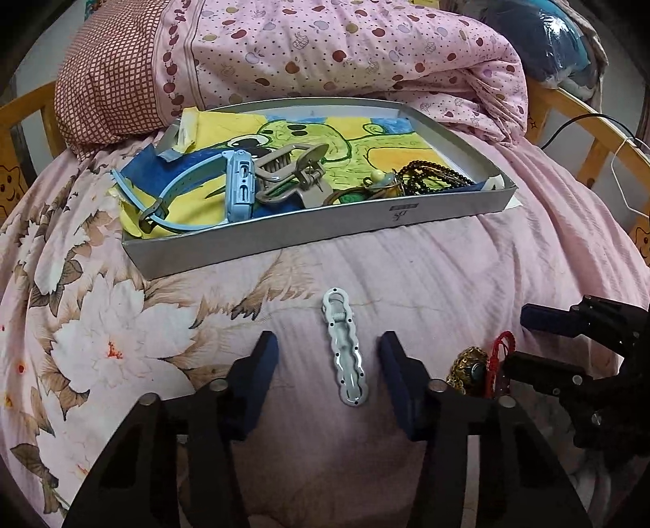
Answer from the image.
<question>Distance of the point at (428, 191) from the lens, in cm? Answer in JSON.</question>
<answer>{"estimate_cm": 20.6}</answer>
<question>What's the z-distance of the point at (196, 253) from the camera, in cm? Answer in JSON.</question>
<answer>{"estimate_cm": 13.1}</answer>
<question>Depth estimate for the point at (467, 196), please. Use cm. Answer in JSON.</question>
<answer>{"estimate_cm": 17.1}</answer>
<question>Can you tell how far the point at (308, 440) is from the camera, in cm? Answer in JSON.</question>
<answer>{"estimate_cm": 8.8}</answer>
